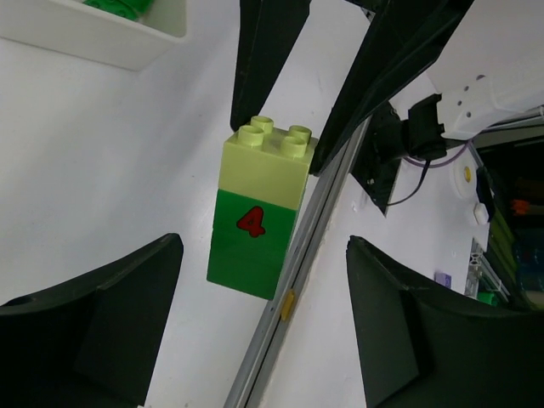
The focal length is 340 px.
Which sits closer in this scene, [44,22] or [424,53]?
[424,53]

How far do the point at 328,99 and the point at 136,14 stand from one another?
310 mm

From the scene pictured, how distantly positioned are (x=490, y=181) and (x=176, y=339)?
1050 millimetres

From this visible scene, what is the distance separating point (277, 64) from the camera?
5.64 inches

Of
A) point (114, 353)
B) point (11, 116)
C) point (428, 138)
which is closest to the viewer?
point (114, 353)

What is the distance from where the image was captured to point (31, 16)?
0.773 ft

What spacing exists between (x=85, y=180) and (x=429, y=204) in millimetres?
668

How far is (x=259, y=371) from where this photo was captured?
1.316 ft

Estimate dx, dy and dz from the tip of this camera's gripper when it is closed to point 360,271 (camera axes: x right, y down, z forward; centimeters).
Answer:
(3.8, 0.7, -2.9)

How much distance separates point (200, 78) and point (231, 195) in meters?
0.30

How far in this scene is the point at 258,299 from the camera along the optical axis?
1.346 ft

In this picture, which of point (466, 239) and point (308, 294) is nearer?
point (308, 294)

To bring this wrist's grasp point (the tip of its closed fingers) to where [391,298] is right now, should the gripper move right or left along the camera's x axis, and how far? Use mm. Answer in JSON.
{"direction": "right", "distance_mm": 37}

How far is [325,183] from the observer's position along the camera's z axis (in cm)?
51.3

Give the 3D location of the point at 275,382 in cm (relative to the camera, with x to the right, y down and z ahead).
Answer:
(0.5, 21.7, 40.9)

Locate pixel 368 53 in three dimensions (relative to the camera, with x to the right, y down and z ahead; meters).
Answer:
(0.031, -0.049, 0.106)

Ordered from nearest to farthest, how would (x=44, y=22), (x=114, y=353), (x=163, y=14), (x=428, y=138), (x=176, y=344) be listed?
(x=114, y=353)
(x=44, y=22)
(x=163, y=14)
(x=176, y=344)
(x=428, y=138)

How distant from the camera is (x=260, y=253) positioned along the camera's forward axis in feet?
0.46

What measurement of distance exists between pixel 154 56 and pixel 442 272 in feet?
2.33

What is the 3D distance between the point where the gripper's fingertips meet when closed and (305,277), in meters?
0.32

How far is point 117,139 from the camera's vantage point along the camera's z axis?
1.049ft

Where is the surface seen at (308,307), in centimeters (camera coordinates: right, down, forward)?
(4.9, 13.7, 45.5)

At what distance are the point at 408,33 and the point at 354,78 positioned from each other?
2.0 centimetres

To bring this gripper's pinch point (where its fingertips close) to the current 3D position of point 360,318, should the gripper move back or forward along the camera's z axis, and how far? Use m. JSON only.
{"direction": "back", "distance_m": 0.029}

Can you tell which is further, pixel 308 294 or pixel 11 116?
pixel 308 294

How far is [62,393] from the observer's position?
74 millimetres

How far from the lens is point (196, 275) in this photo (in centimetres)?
36.0
